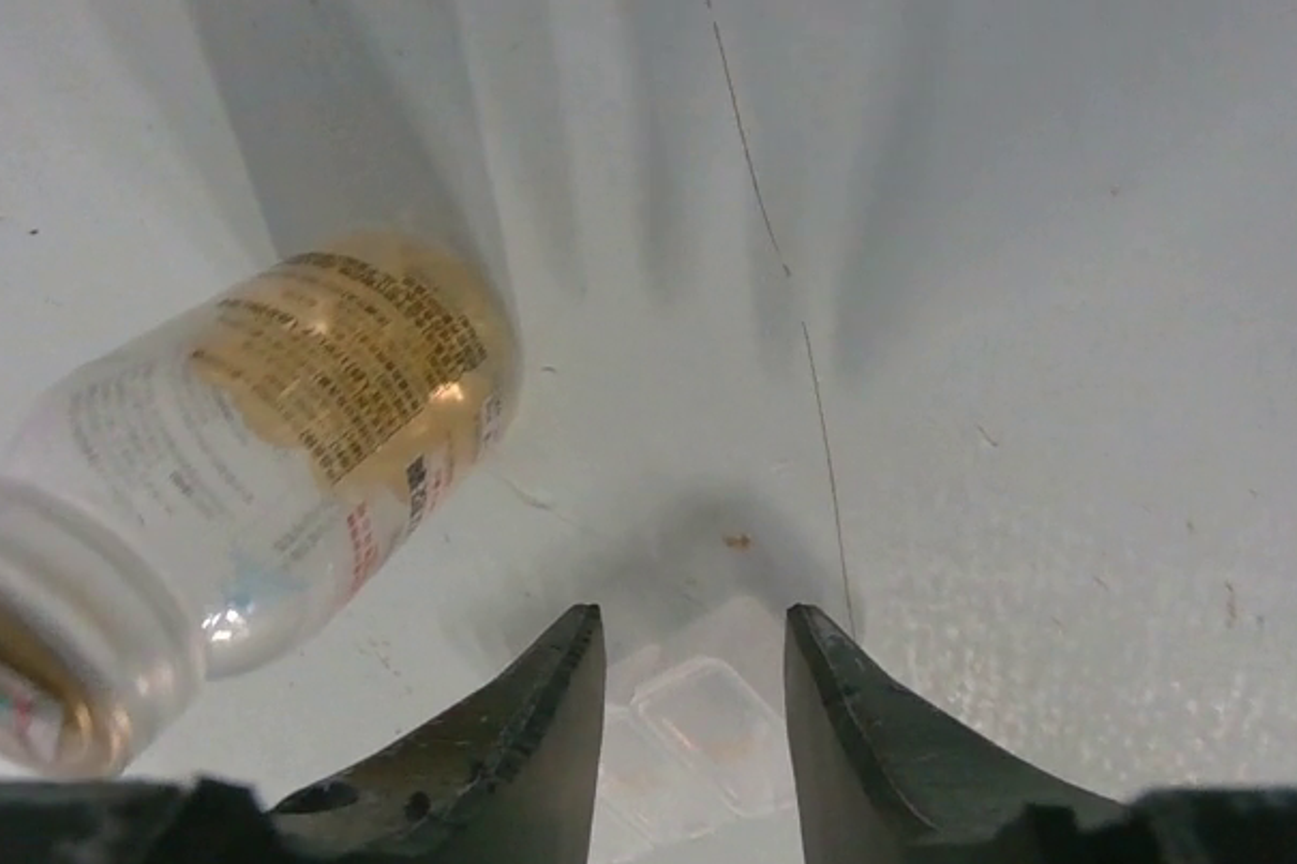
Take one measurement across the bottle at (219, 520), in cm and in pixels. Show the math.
Physical span ≈ 4.7 cm
Edges: (104, 358), (303, 637)
Span in the image = √((303 - 104)² + (637 - 358)²) = 343 px
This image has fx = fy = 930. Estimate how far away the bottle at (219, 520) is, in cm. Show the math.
Depth = focal length · physical span / span in the image = 930 · 4.7 / 343 = 12.7 cm
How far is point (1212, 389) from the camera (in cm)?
13.7
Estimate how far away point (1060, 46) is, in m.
0.119
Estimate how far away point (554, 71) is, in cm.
14.2
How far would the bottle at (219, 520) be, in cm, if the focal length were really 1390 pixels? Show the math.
Depth = focal length · physical span / span in the image = 1390 · 4.7 / 343 = 19.0 cm
